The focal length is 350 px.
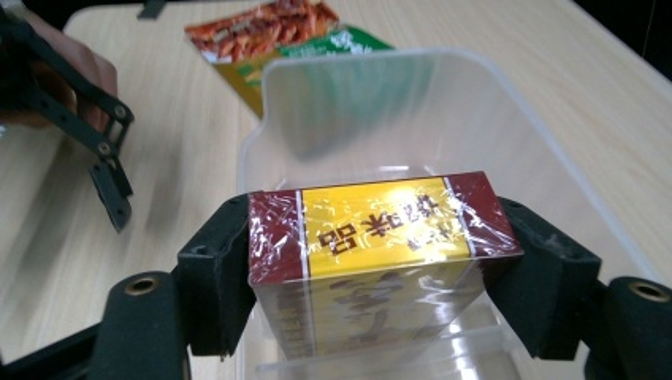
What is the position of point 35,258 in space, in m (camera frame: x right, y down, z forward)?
(-0.186, 0.043, 0.212)

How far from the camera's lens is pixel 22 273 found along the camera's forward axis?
20.6cm

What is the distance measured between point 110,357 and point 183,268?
0.020 m

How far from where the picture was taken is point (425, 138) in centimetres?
24.1

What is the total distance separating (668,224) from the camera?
24.3 cm

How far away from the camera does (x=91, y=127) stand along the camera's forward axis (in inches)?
7.35

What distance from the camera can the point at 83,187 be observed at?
0.805ft

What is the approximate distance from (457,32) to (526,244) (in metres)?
0.383

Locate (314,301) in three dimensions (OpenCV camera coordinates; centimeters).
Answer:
(-0.5, 2.5, 7.6)

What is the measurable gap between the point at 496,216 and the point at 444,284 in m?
0.020

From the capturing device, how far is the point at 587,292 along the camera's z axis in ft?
0.218

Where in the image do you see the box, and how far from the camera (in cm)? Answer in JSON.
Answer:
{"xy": [373, 238], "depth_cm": 7.3}

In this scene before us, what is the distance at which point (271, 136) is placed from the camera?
221 millimetres

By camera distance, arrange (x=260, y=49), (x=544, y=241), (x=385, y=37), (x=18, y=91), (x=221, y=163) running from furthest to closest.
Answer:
1. (x=385, y=37)
2. (x=260, y=49)
3. (x=221, y=163)
4. (x=18, y=91)
5. (x=544, y=241)

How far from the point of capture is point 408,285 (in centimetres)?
7.7

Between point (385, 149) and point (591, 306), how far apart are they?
19.2cm

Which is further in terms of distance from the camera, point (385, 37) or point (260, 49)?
point (385, 37)

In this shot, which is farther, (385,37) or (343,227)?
(385,37)
